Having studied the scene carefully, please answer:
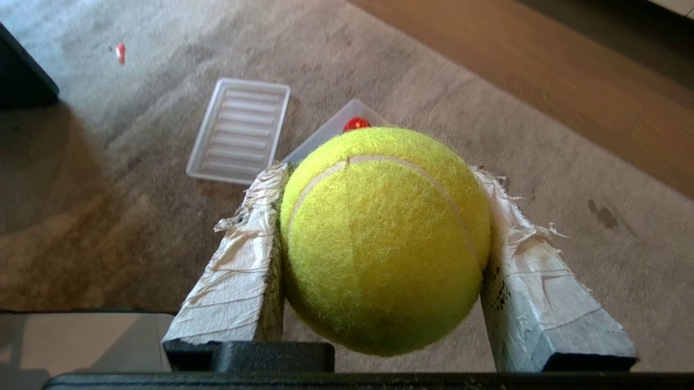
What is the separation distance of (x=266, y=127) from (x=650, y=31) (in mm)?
1067

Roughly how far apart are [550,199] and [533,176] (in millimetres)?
60

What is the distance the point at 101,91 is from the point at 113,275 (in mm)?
471

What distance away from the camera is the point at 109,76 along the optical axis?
2.860 ft

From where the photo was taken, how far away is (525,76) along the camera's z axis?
87.9cm

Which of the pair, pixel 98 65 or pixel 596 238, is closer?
pixel 596 238

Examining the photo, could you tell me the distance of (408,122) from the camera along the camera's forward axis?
2.703 feet

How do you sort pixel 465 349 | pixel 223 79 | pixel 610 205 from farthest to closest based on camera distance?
pixel 223 79
pixel 610 205
pixel 465 349

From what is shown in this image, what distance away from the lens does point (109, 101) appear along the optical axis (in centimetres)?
84.3

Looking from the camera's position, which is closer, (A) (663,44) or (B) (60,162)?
(B) (60,162)

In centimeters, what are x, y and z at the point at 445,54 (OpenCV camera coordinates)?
(25.2, -37.2, 90.2)

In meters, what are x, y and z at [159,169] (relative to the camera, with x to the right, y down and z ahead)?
(-0.424, -0.065, 0.777)

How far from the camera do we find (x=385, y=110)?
2.739 feet

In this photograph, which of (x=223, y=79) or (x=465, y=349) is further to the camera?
(x=223, y=79)

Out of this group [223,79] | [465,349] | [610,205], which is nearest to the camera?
[465,349]

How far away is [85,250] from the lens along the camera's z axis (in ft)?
2.329

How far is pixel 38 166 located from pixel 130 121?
0.215 m

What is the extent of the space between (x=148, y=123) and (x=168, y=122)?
49 millimetres

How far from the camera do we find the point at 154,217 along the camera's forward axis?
73.5 centimetres

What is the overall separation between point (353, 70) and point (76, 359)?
773mm

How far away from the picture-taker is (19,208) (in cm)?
74.1

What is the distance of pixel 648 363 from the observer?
2.100 ft

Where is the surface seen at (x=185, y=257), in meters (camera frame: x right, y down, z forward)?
(-0.331, 0.120, 0.705)
